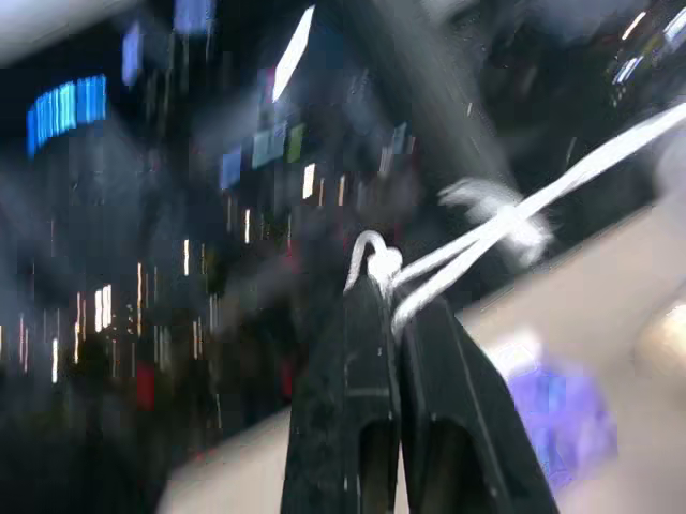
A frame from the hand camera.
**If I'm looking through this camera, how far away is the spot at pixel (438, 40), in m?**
0.883 m

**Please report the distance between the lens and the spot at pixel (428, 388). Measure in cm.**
6.5 cm

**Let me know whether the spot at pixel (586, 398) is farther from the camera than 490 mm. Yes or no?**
no

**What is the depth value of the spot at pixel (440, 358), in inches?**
2.7 in

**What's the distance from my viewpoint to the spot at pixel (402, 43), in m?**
0.877 m

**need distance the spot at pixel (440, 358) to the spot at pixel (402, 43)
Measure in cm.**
93.9 cm

